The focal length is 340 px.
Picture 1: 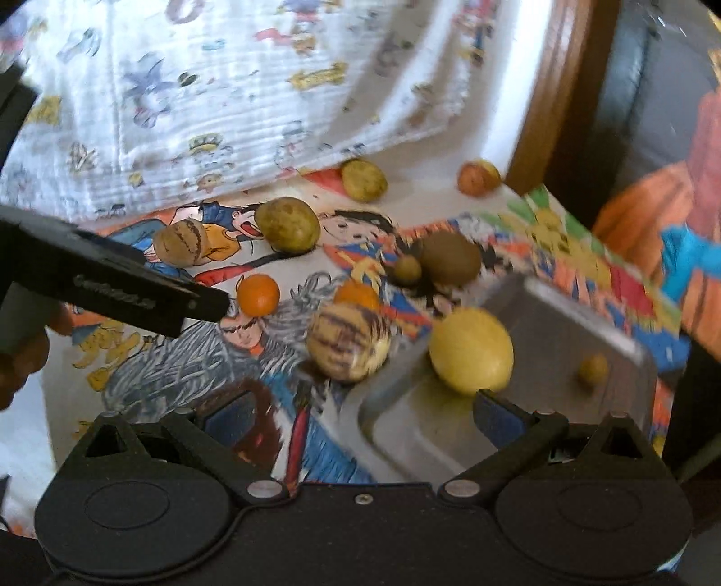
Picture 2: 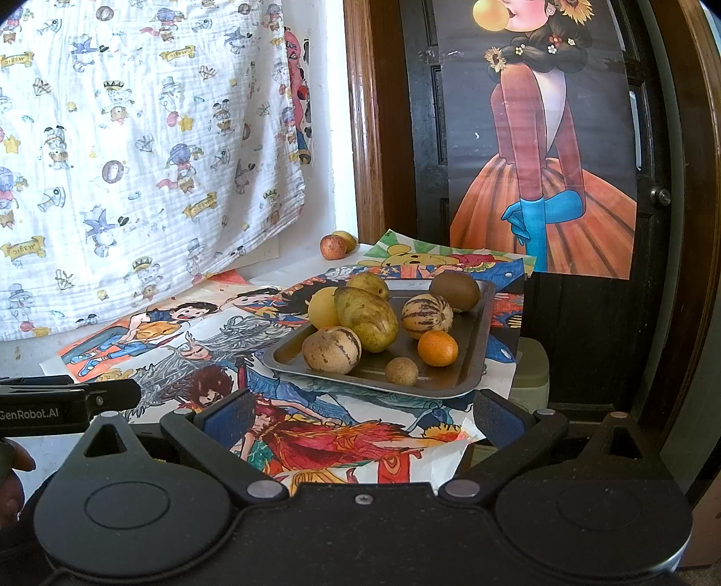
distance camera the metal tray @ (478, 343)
The camera's distance to the metal tray @ (478, 343) comes out to 30.7 cm.
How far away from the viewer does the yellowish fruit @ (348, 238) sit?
The range from the camera to the yellowish fruit @ (348, 238) is 81.4 cm.
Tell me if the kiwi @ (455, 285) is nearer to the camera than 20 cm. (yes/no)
No
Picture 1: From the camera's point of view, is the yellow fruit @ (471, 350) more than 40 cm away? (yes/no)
No
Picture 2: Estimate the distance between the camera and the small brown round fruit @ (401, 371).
The small brown round fruit @ (401, 371) is at a depth of 26.5 cm.
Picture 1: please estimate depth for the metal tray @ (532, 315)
The metal tray @ (532, 315) sits 31.6 cm from the camera.
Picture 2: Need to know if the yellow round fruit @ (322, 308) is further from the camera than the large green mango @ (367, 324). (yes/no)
Yes
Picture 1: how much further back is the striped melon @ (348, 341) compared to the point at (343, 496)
The front-to-back separation from the point at (343, 496) back to the striped melon @ (348, 341) is 13.9 cm.
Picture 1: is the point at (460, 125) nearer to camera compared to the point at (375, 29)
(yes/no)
No
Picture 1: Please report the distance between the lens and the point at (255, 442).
The picture puts the point at (255, 442) at a depth of 17.0 cm.
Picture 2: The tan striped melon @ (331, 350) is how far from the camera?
From the lens, the tan striped melon @ (331, 350) is about 28.0 cm away.
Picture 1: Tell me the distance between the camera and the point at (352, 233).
The point at (352, 233) is at a depth of 37.6 cm.
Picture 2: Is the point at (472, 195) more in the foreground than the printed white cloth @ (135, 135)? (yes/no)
No
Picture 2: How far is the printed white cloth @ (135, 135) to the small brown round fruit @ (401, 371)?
The direct distance between the printed white cloth @ (135, 135) and the small brown round fruit @ (401, 371) works out to 49.1 cm.
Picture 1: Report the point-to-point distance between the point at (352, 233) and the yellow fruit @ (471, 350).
A straight line from the point at (352, 233) to the yellow fruit @ (471, 350) would be 21.8 cm long.
